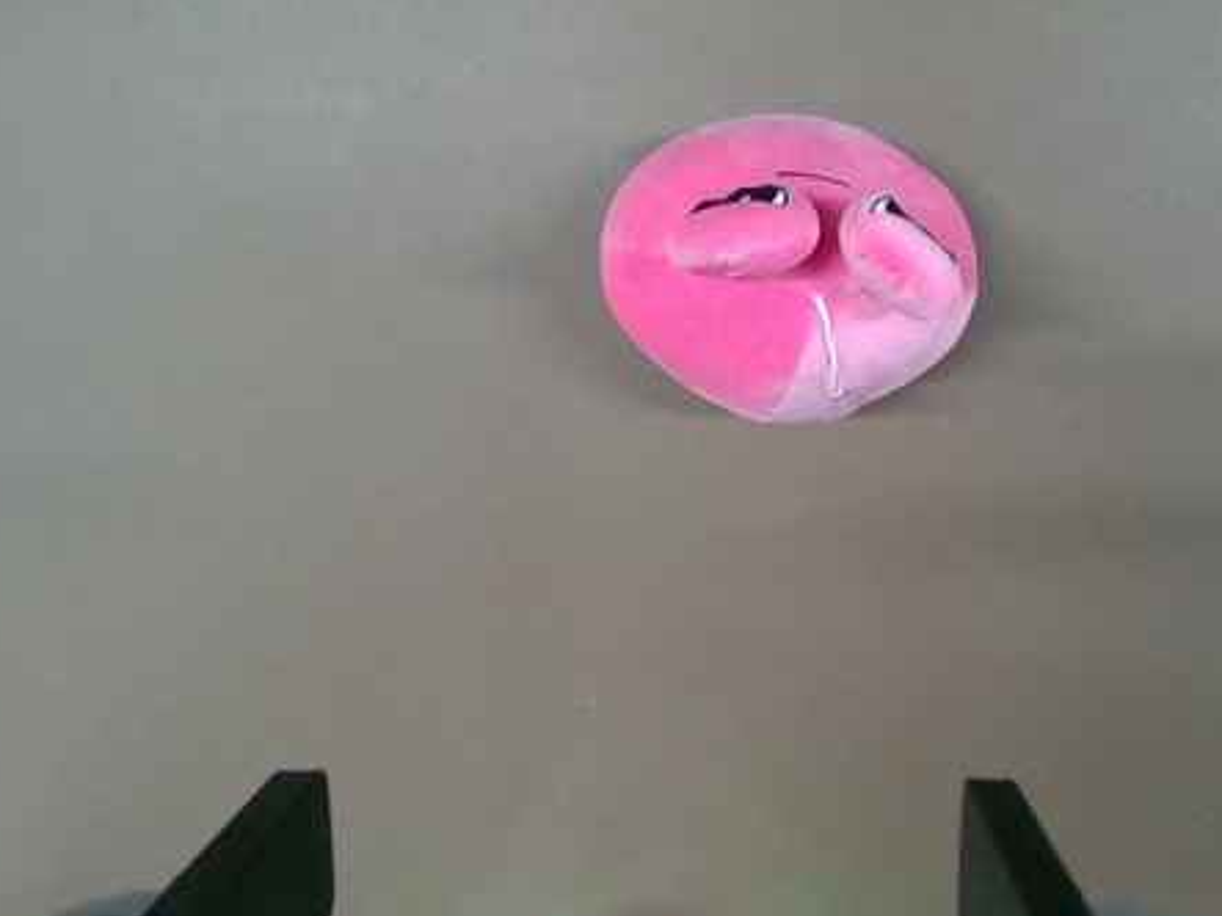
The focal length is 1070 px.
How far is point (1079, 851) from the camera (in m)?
0.67
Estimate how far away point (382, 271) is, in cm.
60.9
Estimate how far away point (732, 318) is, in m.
0.48
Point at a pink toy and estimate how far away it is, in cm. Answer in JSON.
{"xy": [787, 266], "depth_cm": 44.3}
